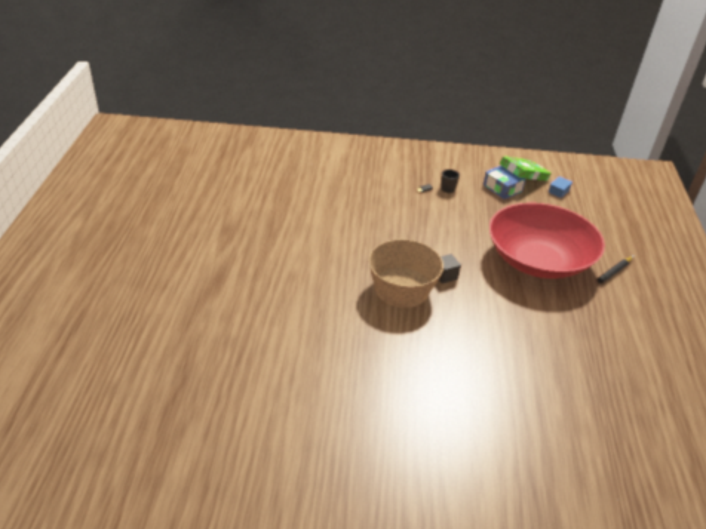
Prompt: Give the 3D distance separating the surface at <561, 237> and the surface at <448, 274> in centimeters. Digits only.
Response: 22.3

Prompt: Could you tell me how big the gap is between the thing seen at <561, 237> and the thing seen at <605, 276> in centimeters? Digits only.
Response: 2.5

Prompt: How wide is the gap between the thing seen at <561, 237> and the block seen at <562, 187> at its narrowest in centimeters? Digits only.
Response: 11.1

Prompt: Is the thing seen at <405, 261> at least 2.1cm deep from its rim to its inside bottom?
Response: Yes

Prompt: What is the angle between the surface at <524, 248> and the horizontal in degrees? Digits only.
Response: 3

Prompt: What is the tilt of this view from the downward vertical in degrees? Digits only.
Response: 51

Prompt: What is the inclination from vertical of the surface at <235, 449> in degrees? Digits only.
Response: 90

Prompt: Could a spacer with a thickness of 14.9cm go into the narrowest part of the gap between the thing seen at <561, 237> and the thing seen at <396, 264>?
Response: No

